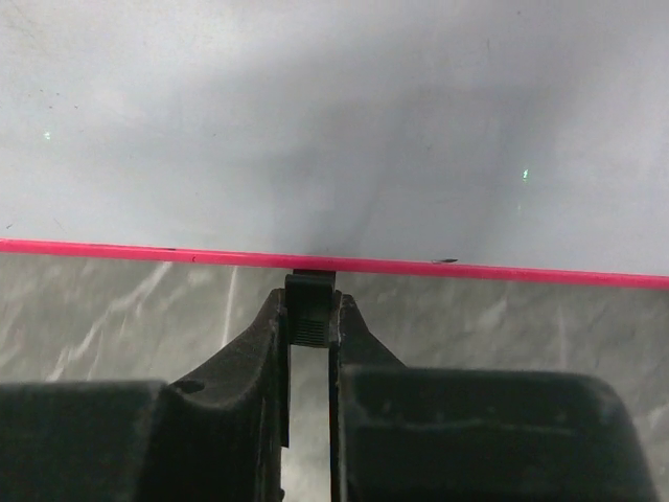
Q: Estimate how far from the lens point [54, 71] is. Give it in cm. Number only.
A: 9
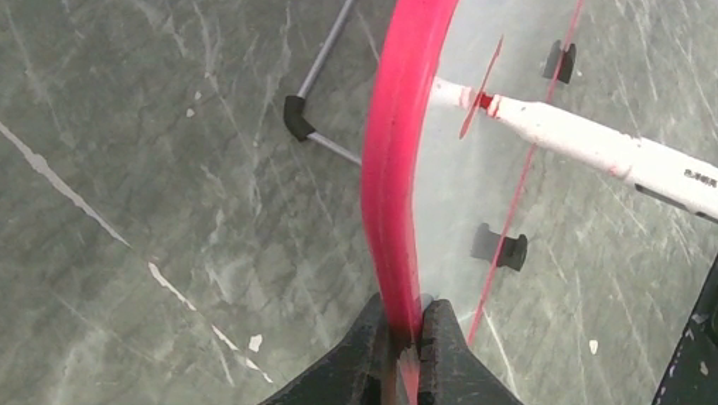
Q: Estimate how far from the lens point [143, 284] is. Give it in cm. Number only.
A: 29
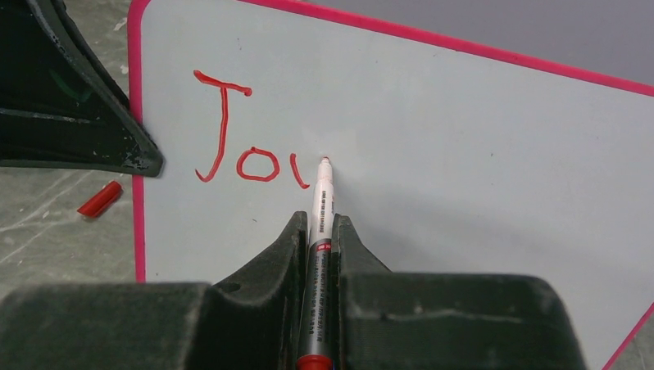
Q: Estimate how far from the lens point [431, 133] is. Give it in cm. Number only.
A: 20
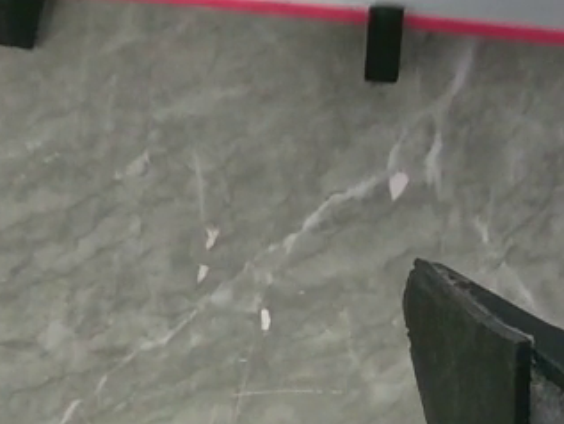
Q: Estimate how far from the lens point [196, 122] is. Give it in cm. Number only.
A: 33
